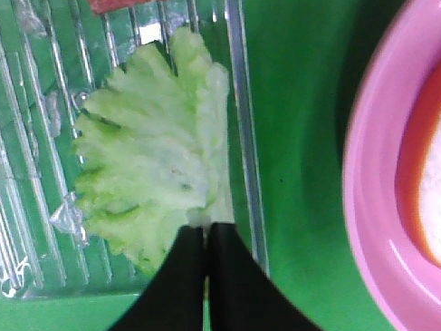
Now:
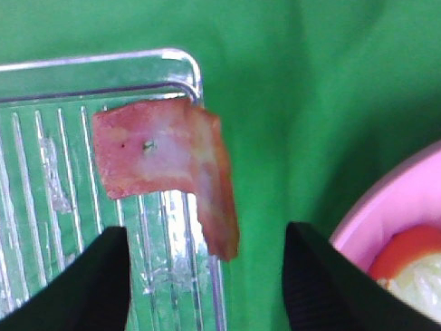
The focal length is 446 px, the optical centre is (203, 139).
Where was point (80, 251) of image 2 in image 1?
[63, 88]
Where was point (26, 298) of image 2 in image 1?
[2, 152]
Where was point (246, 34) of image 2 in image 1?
out of view
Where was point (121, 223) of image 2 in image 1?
[113, 50]
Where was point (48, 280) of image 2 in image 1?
[27, 128]
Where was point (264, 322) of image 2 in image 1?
[292, 160]
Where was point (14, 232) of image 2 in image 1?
out of view
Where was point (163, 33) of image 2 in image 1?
out of view
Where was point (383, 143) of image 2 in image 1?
out of view
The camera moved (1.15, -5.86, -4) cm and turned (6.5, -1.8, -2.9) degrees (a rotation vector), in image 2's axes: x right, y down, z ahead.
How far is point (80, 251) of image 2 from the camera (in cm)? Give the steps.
Match in image 1: (63, 88)
Lens distortion: small
With the camera's turn undone = (63, 88) rotated by (-6.5, 1.8, 2.9) degrees = (81, 132)
Parallax in y = 132 - 251 = -119 px
Pixels from centre = 132 - 139 = -7 px
Depth = (focal length * move down - pixels from centre * move ahead) / parallax = (446 * (-5.86) - (-7) * (-4)) / (-119) = (-2613.56 - 28) / (-119) = -2641.56 / (-119) = 22.2 cm
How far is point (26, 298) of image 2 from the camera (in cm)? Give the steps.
Match in image 1: (2, 152)
Lens distortion: small
With the camera's turn undone = (2, 152) rotated by (-6.5, 1.8, 2.9) degrees = (15, 193)
Parallax in y = 193 - 298 = -105 px
Pixels from centre = 193 - 139 = 54 px
Depth = (focal length * move down - pixels from centre * move ahead) / parallax = (446 * (-5.86) - 54 * (-4)) / (-105) = (-2613.56 - (-216)) / (-105) = -2397.56 / (-105) = 22.8 cm
